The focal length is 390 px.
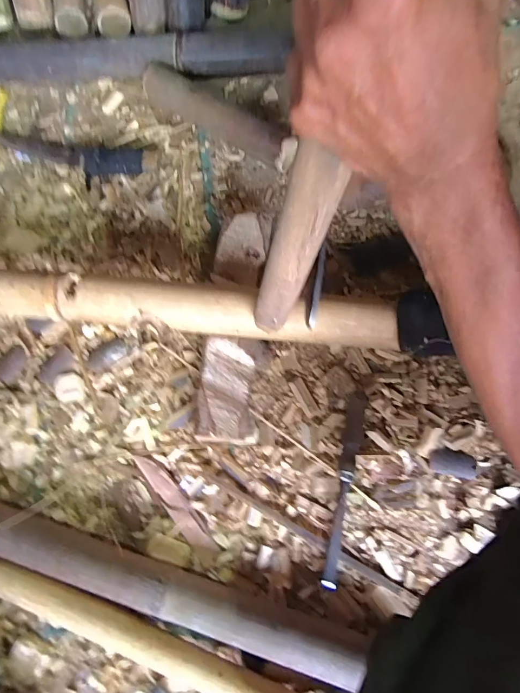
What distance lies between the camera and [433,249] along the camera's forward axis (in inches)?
9.16

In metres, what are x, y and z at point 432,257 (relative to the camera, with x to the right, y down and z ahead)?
(0.098, -0.052, 0.236)

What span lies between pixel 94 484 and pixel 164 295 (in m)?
0.282

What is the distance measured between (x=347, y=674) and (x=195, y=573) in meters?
0.200

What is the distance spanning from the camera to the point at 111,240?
60.3 centimetres

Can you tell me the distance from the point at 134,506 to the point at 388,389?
0.385m

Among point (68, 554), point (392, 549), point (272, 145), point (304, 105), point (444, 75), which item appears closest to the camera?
point (444, 75)

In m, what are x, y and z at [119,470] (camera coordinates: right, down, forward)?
(-0.199, 0.172, 0.535)

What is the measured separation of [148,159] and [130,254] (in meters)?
0.153

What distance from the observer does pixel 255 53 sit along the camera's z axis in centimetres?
63.0

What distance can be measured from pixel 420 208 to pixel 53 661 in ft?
2.120

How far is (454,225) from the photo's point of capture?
8.60 inches

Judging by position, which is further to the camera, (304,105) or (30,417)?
(30,417)

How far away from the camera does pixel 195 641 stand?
1.582 ft

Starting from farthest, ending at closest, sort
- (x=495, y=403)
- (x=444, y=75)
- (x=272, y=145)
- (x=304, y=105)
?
(x=272, y=145), (x=495, y=403), (x=304, y=105), (x=444, y=75)

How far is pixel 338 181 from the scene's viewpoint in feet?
0.897

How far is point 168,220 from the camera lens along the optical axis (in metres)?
0.611

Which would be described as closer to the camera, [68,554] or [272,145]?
[68,554]

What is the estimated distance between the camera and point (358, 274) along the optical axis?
0.601 metres

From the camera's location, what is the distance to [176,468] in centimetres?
53.8

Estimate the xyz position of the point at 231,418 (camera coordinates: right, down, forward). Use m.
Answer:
(-0.040, 0.092, 0.501)

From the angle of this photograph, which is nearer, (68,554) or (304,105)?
(304,105)

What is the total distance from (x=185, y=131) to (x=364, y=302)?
42.1 centimetres
